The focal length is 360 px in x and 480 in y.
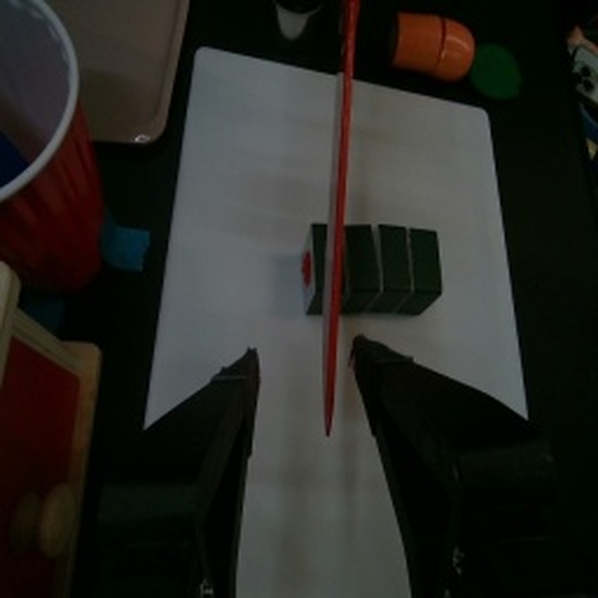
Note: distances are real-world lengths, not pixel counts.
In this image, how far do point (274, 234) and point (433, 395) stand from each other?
0.683 ft

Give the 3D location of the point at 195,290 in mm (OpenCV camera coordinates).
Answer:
(-76, -5, 260)

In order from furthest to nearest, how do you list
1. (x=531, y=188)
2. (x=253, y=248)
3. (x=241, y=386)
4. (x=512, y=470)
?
(x=531, y=188), (x=253, y=248), (x=241, y=386), (x=512, y=470)

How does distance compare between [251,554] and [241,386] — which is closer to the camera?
[241,386]

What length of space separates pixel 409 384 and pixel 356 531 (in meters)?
0.165

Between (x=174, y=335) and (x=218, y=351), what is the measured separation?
32 millimetres

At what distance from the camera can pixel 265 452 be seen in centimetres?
23.6

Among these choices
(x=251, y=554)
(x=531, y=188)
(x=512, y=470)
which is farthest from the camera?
(x=531, y=188)

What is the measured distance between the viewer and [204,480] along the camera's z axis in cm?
8.4

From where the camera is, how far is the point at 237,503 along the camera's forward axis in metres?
0.110

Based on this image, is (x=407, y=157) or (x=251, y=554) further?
(x=407, y=157)

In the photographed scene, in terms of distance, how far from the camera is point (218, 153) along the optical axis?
29.4 cm

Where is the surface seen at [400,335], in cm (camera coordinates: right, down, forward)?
(7.5, 2.0, 27.3)

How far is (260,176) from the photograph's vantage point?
29.4 centimetres

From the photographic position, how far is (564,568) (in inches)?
2.44

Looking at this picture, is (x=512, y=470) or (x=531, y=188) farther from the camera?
(x=531, y=188)

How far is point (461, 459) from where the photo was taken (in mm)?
69

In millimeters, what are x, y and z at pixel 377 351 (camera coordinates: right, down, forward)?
(25, 13, 120)

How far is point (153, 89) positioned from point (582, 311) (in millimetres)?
391

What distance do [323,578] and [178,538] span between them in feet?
0.582

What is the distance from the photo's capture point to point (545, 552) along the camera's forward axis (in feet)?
0.208

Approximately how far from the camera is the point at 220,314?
0.846 feet

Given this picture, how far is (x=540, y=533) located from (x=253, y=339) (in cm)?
20.6
